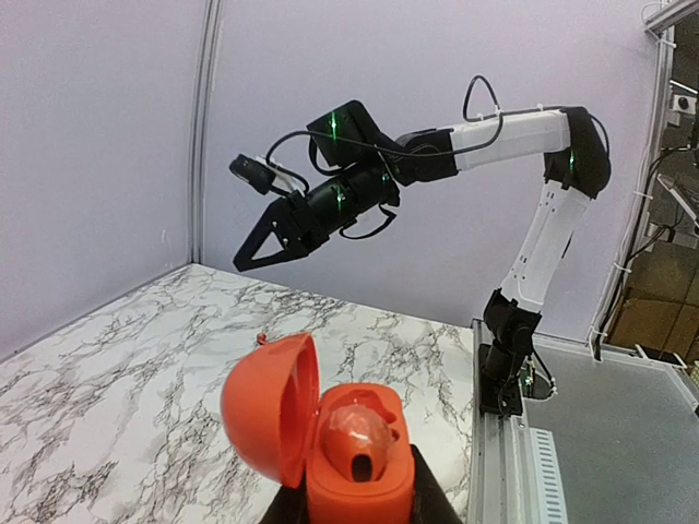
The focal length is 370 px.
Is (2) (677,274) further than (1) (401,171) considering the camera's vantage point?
Yes

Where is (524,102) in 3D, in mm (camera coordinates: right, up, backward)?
(330, 327, -622)

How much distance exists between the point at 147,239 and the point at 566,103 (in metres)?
0.949

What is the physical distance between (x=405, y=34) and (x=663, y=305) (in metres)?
2.702

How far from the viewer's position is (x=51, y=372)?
1.364 feet

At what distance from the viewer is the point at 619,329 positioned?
2239 mm

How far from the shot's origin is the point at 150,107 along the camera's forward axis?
664 millimetres

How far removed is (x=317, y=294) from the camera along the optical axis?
2.674ft

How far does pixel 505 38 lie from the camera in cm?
59.1

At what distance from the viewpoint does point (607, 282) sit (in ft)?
2.204

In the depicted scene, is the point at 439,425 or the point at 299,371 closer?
the point at 299,371

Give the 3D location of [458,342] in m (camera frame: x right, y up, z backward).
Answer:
(0.196, -0.142, -0.685)

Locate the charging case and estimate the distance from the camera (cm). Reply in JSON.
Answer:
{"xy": [350, 459], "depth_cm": 5.8}

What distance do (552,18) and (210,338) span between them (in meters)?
0.892

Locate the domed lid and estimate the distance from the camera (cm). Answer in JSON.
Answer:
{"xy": [268, 409], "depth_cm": 5.9}

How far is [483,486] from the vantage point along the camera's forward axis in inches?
14.49

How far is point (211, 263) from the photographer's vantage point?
95.9 centimetres

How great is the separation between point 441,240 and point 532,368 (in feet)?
1.050

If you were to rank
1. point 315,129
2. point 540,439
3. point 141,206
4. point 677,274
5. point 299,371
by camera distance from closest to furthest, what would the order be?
point 299,371 < point 315,129 < point 540,439 < point 141,206 < point 677,274
